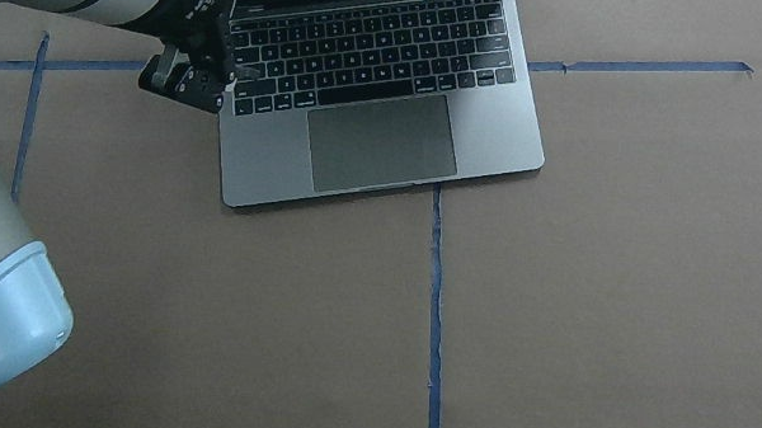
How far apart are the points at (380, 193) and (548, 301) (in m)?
0.188
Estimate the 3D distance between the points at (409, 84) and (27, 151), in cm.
51.0
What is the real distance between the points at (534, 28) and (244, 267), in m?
0.374
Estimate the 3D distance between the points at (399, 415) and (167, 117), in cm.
37.1
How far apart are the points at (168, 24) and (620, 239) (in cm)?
48.9
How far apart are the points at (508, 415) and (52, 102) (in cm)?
50.0
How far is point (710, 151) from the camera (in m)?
0.866
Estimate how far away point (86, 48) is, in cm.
89.8
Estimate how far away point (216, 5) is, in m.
0.560
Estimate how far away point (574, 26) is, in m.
0.916
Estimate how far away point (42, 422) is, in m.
0.770
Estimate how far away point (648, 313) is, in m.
0.815
